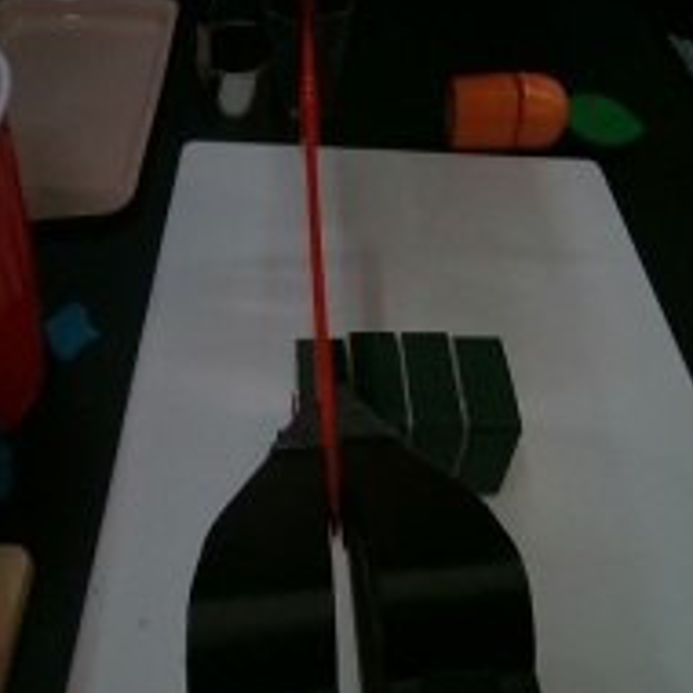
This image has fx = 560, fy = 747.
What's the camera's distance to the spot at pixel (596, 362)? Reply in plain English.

From where the picture was taken, the spot at pixel (596, 362) is about 29.2 cm away.

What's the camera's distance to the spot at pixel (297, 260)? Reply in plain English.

From where the picture was taken, the spot at pixel (297, 260) is about 31.4 cm away.

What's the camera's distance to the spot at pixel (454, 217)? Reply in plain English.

From where the picture was taken, the spot at pixel (454, 217) is about 34.8 cm away.

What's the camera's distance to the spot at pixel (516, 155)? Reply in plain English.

From where the picture was taken, the spot at pixel (516, 155) is about 39.3 cm away.

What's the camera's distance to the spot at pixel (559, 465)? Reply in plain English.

From where the picture was taken, the spot at pixel (559, 465) is about 25.6 cm away.

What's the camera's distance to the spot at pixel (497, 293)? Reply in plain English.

From where the picture was taken, the spot at pixel (497, 293) is about 31.5 cm away.

